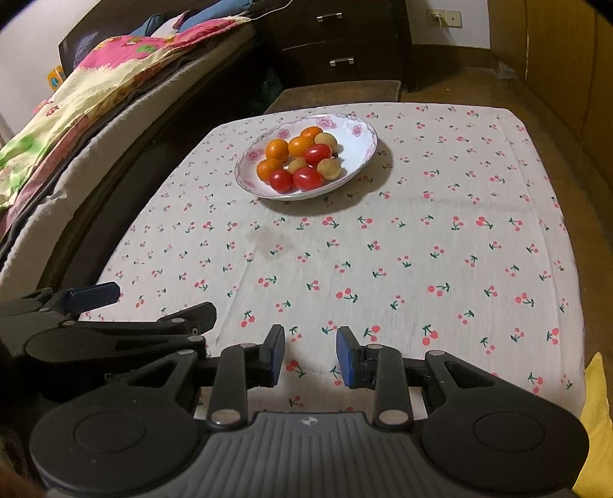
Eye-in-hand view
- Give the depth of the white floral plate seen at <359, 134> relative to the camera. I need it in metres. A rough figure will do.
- 0.35 metres
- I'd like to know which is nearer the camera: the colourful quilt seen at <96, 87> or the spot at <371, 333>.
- the spot at <371, 333>
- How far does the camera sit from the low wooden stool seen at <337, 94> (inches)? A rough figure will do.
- 20 inches
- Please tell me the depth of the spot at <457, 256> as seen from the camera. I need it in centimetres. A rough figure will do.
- 24 centimetres
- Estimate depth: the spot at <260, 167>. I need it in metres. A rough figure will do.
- 0.34 metres
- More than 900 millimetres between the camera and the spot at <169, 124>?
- no
